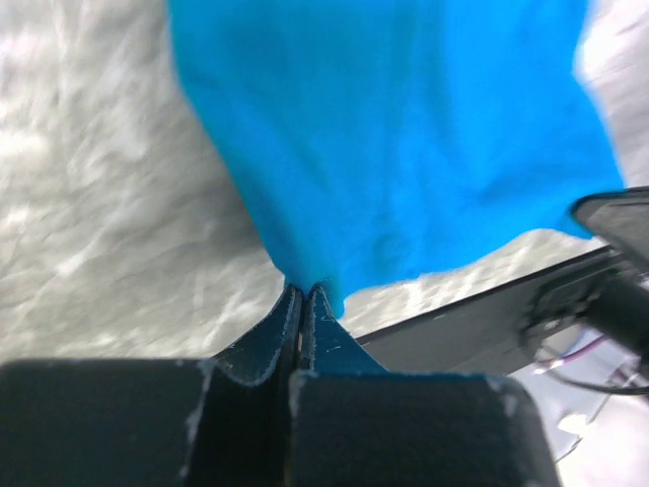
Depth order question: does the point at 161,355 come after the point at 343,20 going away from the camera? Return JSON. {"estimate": true}
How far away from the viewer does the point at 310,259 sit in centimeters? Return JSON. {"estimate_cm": 16.0}
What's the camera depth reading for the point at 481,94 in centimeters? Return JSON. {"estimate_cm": 20.0}
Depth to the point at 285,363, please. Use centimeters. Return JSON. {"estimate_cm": 7.8}
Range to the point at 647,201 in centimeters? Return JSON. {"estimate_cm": 19.2}
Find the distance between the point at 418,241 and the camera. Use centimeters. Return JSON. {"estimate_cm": 22.0}
